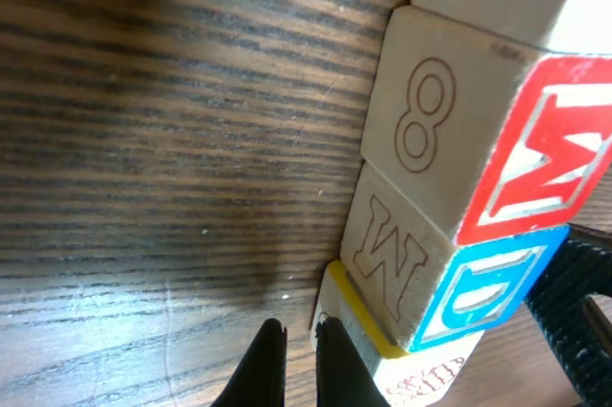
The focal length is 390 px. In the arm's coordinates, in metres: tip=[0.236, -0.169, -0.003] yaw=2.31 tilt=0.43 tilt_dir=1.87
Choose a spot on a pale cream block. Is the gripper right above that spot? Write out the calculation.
Pale cream block: at (575, 19)
Where the gripper would land: (277, 307)
Error right in the picture ≈ 0.026 m
Error up in the picture ≈ 0.075 m
Picture right, in the arm's axes = (cos(yaw), sin(yaw)) = (cos(2.31), sin(2.31)) = (-0.674, 0.739)
Picture up, in the arm's axes = (-sin(yaw), cos(yaw)) = (-0.739, -0.674)
Move = error right · picture right + error up · picture up = 0.026 · (-0.674, 0.739) + 0.075 · (-0.739, -0.674) = (-0.073, -0.031) m
Target = tip + move = (0.236, -0.169) + (-0.073, -0.031) = (0.163, -0.200) m
Length of the move = √((-0.073)² + (-0.031)²) = 0.079 m
Lined up (within 0.02 m)? 0.079 ≥ 0.02, so no
